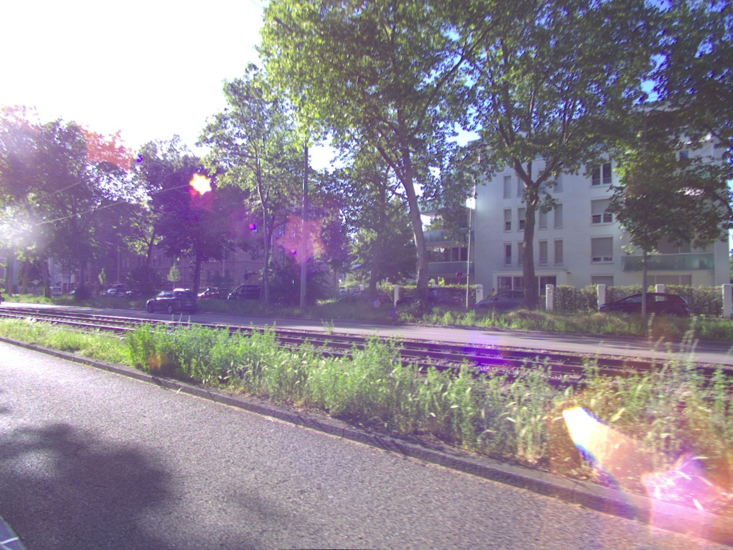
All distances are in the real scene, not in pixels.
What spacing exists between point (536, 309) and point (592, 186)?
58.5 feet

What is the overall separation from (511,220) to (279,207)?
2065cm

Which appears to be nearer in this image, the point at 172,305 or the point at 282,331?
the point at 282,331

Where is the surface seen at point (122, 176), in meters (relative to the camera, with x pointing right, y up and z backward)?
(-24.01, 9.43, -43.35)

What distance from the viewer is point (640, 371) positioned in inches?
359

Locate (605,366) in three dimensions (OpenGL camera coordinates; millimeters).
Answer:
(4776, -1795, -9542)

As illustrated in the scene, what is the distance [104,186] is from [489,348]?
4512 centimetres

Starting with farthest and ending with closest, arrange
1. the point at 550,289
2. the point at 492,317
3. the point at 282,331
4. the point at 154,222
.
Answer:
1. the point at 154,222
2. the point at 550,289
3. the point at 492,317
4. the point at 282,331

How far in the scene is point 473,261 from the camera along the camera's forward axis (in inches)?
1667

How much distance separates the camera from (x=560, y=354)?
10818mm

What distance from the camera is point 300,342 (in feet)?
41.3

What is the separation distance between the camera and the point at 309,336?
14.4 m

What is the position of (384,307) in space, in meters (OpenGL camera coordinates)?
(1.11, -2.00, -28.92)

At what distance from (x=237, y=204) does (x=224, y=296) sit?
25.7ft

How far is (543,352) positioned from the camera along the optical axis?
1103cm

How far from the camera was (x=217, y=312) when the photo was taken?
29875 mm

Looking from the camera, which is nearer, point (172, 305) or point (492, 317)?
point (492, 317)

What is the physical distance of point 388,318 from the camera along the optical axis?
22.0 m

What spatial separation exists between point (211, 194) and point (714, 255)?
1591 inches

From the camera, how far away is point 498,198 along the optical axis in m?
41.2

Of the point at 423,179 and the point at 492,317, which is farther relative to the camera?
the point at 423,179

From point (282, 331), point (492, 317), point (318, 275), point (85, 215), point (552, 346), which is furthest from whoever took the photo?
point (85, 215)

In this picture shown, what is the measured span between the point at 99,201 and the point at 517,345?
40.9 m
